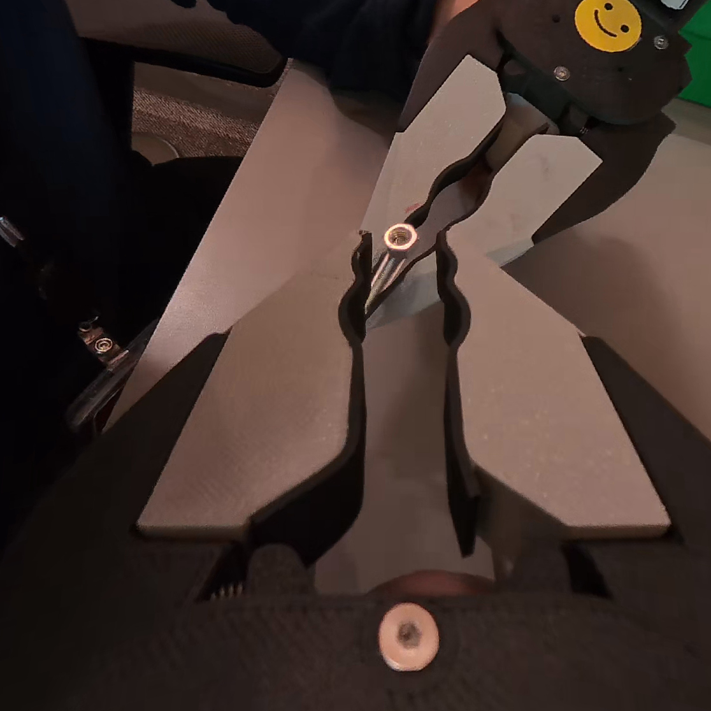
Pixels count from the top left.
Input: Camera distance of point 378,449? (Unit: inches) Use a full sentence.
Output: Measured from the camera, point 378,449 is 8.8 in away.
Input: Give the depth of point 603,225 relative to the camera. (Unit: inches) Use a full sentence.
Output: Judging by eye, point 603,225 is 11.5 in from the camera.
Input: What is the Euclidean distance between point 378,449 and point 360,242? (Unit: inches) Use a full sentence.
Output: The real-world distance between point 378,449 and point 360,242 is approximately 4.8 in.
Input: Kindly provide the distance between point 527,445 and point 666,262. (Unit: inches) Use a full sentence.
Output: Measured in 3D, the distance from point 527,445 to point 666,262 is 10.9 in.
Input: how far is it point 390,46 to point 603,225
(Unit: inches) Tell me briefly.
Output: Straight-line distance, point 390,46 to point 603,225: 6.5 in.
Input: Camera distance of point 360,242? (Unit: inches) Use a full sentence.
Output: From the viewpoint of this photo, point 360,242 is 4.8 in away.
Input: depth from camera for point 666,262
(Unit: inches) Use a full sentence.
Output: From the lens, point 666,262 is about 11.3 in away.
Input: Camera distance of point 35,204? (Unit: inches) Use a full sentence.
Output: The photo places point 35,204 at a depth of 10.8 in.
